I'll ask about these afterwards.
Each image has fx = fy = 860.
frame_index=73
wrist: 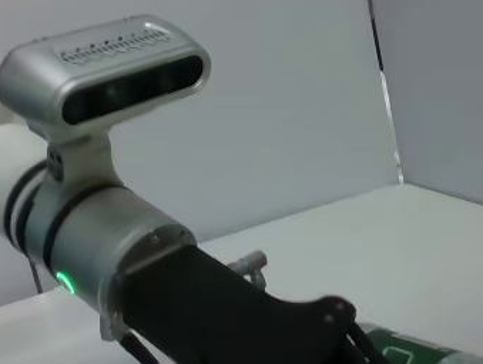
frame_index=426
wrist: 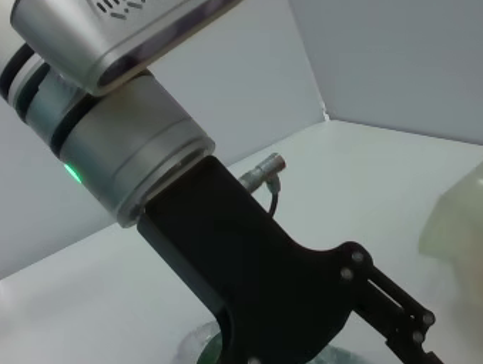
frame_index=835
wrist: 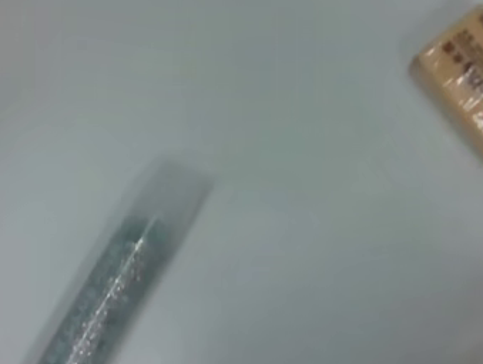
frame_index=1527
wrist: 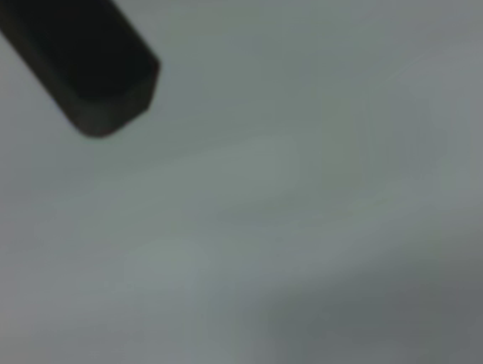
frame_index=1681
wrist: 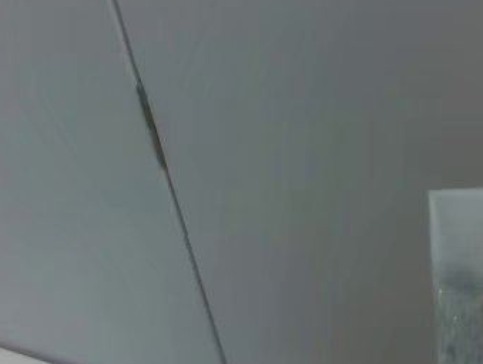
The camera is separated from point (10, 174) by 59.1 centimetres.
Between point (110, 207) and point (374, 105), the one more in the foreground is point (374, 105).
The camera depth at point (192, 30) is 41.6 centimetres.
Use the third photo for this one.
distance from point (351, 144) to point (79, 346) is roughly 8.3 centimetres
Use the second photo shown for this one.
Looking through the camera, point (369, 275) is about 37.5 centimetres away.
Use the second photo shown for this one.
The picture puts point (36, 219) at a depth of 90.7 centimetres.
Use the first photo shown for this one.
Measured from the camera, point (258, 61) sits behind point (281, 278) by 14.9 centimetres.
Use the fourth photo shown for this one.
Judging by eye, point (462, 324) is 19.4 centimetres from the camera.
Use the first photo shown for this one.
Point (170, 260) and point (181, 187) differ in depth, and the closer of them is point (170, 260).
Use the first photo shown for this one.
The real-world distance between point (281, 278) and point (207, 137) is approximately 20.9 centimetres.
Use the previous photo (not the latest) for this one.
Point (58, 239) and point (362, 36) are 8.8 centimetres apart.
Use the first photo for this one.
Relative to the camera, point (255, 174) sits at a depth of 91.4 centimetres.
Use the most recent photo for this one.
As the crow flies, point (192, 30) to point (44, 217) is 22.2 centimetres.
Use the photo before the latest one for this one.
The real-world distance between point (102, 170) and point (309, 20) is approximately 6.2 centimetres.
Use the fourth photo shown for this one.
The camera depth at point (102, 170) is 20.9 centimetres.
